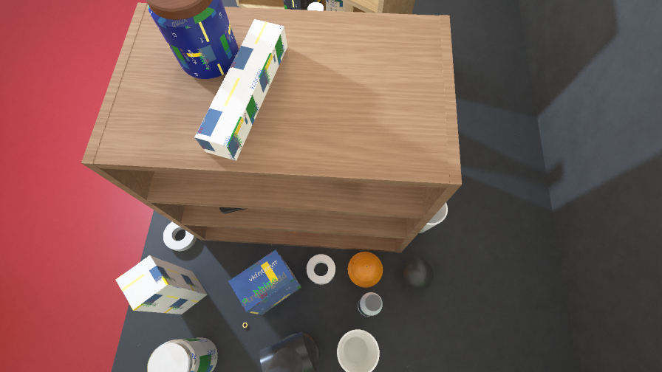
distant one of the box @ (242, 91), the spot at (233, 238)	the spot at (233, 238)
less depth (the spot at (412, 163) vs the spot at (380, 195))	the spot at (412, 163)
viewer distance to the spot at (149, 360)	24 inches
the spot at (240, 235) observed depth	32 inches
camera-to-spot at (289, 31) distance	20 inches
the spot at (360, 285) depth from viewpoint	29 inches
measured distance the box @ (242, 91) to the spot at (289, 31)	6 inches
